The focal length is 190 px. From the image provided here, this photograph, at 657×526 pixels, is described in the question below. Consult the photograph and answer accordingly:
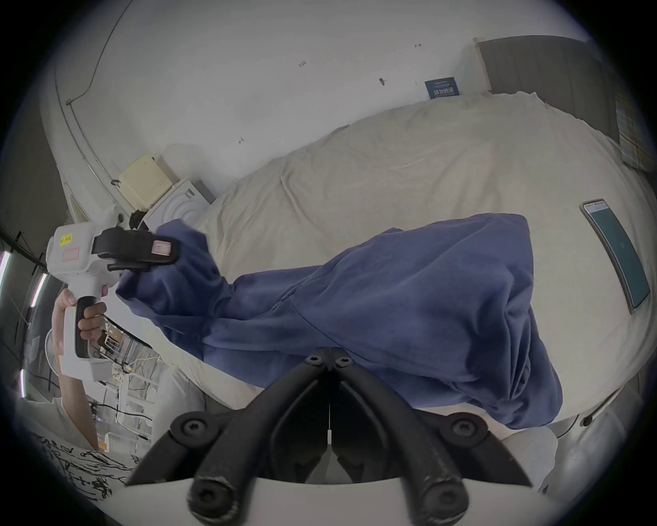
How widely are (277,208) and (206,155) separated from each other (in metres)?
1.341

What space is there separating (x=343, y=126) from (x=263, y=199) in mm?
753

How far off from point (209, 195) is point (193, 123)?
70.3 cm

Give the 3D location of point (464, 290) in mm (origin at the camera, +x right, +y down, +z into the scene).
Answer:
(99, 20, 119)

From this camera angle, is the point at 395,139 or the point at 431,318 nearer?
the point at 431,318

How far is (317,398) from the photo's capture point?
74 mm

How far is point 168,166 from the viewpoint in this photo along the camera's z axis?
1310mm

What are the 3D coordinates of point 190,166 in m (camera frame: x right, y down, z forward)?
(-1.225, -0.855, 1.308)

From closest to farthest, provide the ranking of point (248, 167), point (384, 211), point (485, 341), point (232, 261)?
point (485, 341) → point (384, 211) → point (232, 261) → point (248, 167)

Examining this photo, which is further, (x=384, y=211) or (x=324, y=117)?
(x=324, y=117)

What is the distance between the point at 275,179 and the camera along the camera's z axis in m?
0.685

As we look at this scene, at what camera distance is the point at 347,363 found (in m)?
0.084

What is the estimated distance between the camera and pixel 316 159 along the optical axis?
2.000 feet

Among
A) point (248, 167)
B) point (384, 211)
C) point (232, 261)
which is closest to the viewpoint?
point (384, 211)

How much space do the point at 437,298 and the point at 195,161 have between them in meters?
1.883

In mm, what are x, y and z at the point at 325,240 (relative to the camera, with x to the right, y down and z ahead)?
(-5, -35, 298)

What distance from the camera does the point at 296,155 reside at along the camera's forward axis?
0.820 m

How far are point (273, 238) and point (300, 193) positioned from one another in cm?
14.6

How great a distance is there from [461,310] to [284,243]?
0.982ft

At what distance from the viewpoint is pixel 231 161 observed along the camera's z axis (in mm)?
1244

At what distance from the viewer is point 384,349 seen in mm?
133

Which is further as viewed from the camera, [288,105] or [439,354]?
[288,105]

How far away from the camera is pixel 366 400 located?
60mm
